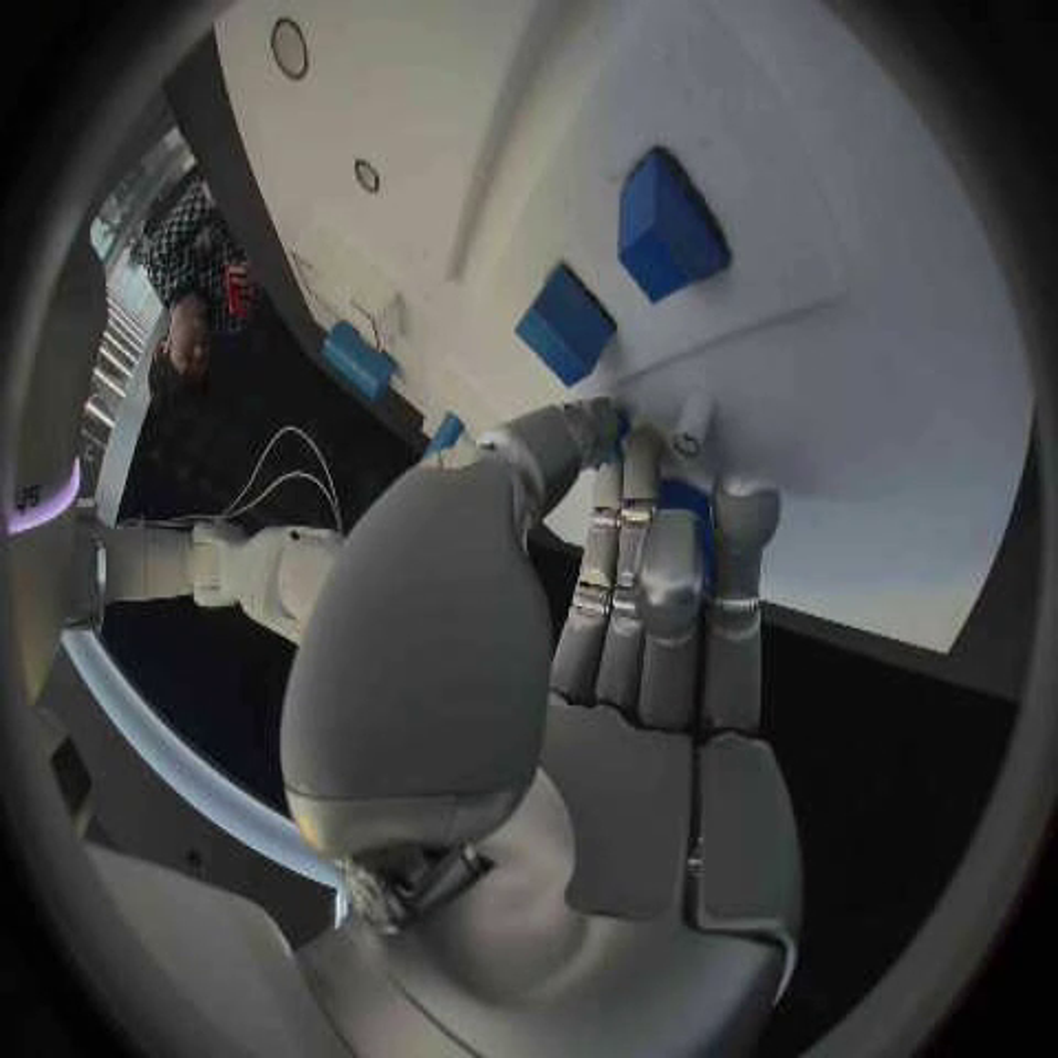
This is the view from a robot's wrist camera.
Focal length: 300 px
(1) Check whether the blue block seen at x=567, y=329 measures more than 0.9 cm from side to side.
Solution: yes
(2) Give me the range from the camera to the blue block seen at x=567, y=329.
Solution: 6.8 cm
